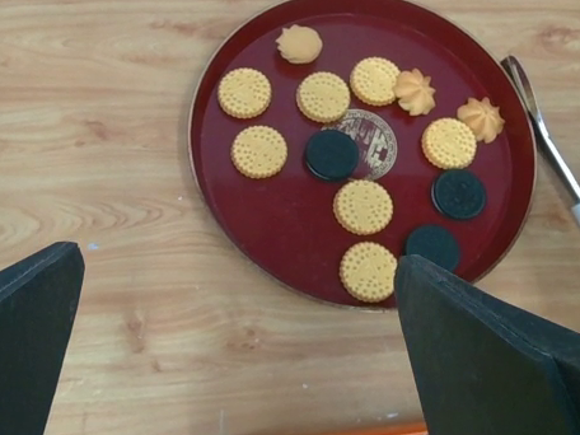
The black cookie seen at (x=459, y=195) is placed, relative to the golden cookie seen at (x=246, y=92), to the right in this shot.
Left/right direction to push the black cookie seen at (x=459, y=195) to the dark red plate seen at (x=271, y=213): left.
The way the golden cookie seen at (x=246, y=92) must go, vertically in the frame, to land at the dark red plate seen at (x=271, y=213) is down.
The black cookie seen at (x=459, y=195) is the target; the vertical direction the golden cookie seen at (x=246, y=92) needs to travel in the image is down.
